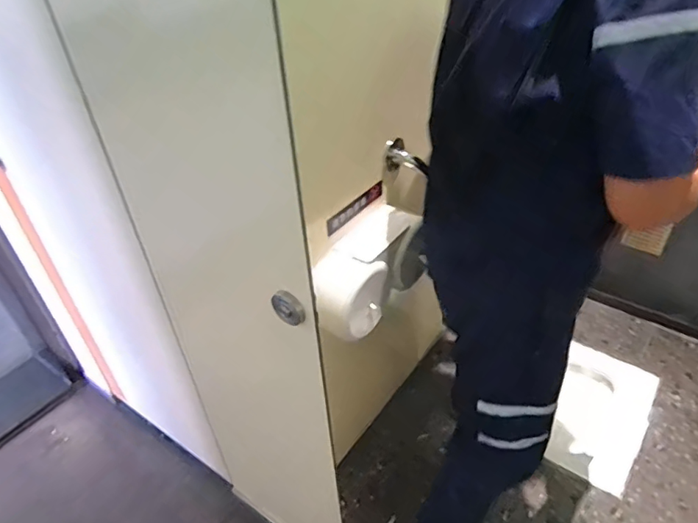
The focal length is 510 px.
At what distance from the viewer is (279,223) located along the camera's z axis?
1276 mm

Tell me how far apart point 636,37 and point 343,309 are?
625 millimetres

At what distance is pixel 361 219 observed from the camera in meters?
1.068

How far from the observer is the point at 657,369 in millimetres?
1591

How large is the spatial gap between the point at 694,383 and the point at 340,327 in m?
1.233

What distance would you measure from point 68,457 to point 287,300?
3.927 ft

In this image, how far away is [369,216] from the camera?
3.541 ft

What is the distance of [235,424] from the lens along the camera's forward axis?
4.697ft

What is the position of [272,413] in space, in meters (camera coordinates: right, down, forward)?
(-0.211, 0.420, 1.419)

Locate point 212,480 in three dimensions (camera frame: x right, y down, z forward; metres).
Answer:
(-0.372, 0.596, 1.400)

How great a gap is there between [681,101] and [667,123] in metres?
0.028

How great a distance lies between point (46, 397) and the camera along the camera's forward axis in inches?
64.68

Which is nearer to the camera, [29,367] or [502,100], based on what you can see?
[502,100]

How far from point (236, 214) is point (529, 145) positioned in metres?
0.776

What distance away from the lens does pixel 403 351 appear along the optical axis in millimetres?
1641

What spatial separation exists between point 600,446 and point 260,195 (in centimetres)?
117.7

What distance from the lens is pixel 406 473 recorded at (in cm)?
137.3

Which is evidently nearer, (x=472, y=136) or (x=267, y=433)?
(x=472, y=136)

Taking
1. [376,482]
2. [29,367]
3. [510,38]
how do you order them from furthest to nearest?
[29,367] > [376,482] > [510,38]

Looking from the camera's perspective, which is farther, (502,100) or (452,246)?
(452,246)

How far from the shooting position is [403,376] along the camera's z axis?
1.640 meters

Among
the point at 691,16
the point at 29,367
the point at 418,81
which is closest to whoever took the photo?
the point at 691,16

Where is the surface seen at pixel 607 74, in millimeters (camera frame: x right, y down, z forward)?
(299, -217, 590)
